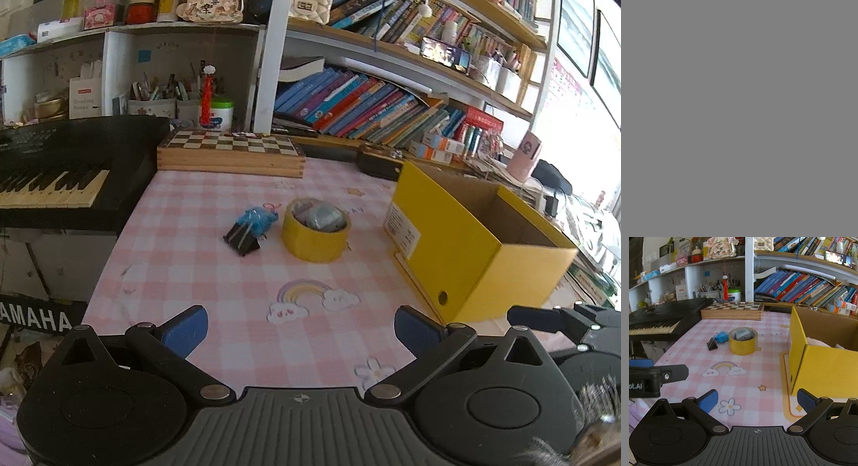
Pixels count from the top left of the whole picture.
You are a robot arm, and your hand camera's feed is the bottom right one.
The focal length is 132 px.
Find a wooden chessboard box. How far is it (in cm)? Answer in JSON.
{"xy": [732, 311], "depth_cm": 53.3}
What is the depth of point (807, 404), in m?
0.099
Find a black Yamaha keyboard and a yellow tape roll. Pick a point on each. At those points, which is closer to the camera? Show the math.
Black Yamaha keyboard: at (652, 321), depth ≈ 54.5 cm
Yellow tape roll: at (743, 342), depth ≈ 32.7 cm
Depths: 32.7 < 54.5
Answer: yellow tape roll
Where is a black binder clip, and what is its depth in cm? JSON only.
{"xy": [712, 344], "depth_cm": 36.2}
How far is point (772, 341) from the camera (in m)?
0.407
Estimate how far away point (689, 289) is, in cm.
68.1
